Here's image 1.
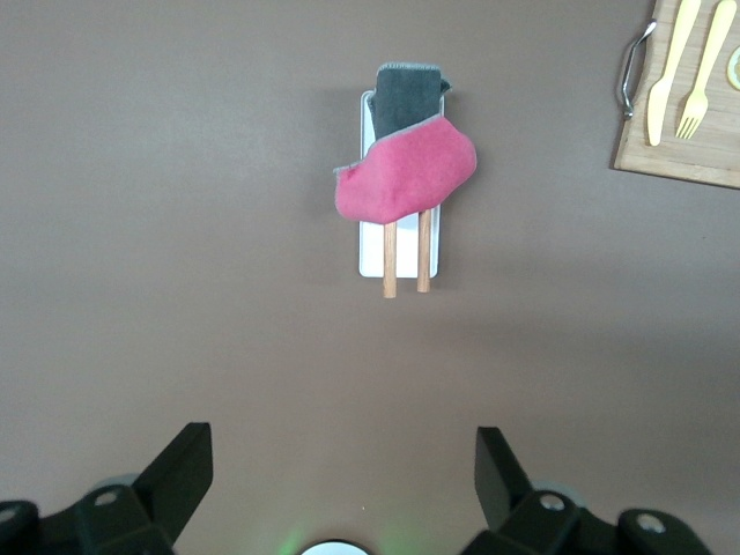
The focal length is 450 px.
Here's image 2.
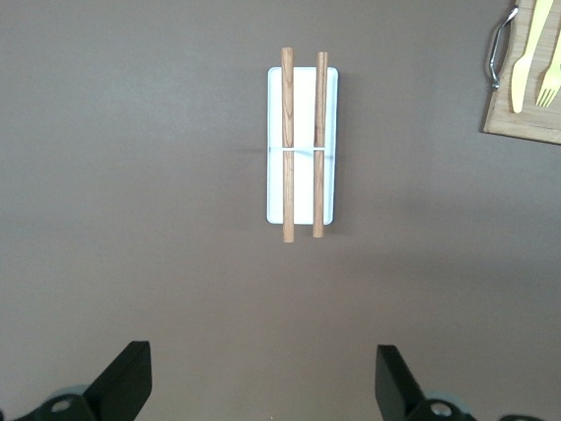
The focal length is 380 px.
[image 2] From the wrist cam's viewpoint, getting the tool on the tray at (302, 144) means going up.
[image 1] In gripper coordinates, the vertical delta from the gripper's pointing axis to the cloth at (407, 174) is 149 mm up.
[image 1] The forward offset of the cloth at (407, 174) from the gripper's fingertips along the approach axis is 323 mm.
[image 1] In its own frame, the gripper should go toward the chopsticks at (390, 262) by 28 mm to the right and 56 mm up.
